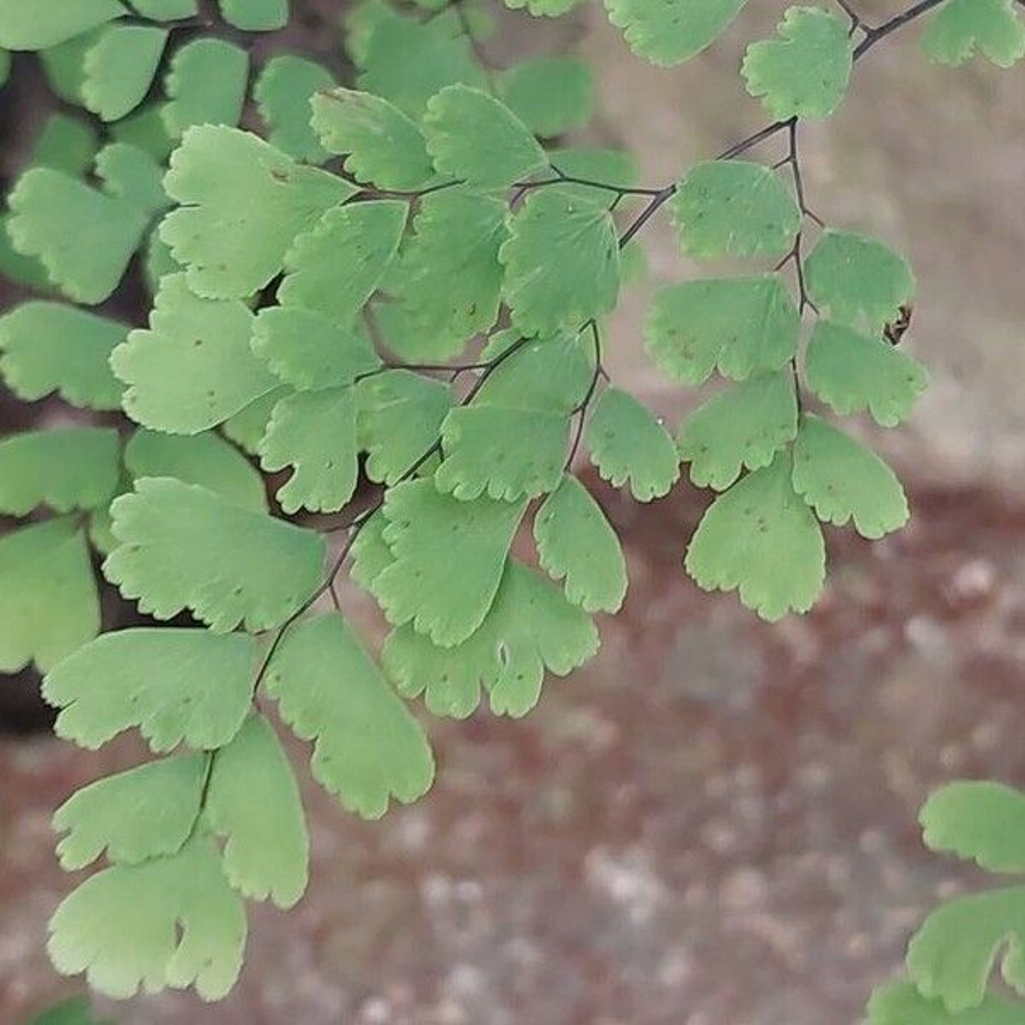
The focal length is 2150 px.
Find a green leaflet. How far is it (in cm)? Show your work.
Position in the image: (209, 557)
Opposite edges: (113, 530), (316, 586)
Span in the image = sqrt((316 - 113)^2 + (586 - 530)^2) = 211 px
True span: about 1.6 cm
Distance from the camera = focal length * true span / span in the image = 2150 * 1.6 / 211 = 16.3 cm
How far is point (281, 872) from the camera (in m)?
0.165
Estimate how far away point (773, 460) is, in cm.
16.5
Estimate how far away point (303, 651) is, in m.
0.167
